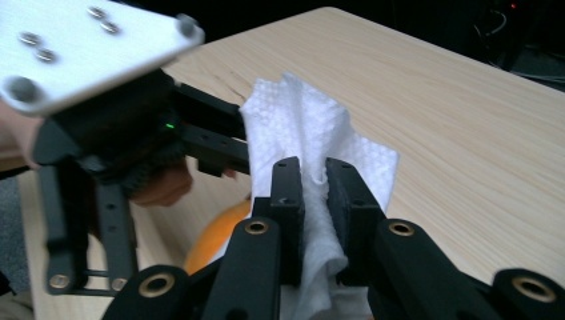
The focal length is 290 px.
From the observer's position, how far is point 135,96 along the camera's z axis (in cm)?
10.8

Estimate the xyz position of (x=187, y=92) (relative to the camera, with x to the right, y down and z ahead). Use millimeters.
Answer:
(-51, -36, 154)

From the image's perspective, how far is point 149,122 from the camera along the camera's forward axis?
0.448 ft

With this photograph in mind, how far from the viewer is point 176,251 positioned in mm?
240

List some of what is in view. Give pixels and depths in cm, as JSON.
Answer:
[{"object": "white wipe", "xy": [313, 134], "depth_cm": 11.1}]

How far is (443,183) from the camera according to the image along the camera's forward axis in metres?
0.281

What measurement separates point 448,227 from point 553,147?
17.7cm

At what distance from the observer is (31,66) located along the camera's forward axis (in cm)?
8.2

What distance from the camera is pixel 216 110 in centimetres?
15.9

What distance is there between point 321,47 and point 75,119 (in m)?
0.455

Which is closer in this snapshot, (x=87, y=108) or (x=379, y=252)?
(x=379, y=252)

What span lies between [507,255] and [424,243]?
0.232 m

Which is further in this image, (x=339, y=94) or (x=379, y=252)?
(x=339, y=94)

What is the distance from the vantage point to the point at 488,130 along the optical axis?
0.333m

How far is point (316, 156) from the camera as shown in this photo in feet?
0.344

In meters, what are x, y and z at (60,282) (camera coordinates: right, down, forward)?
(-0.089, 0.049, 0.116)

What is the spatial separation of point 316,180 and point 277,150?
29 millimetres

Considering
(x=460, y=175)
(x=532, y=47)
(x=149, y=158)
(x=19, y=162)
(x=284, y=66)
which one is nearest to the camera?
(x=149, y=158)
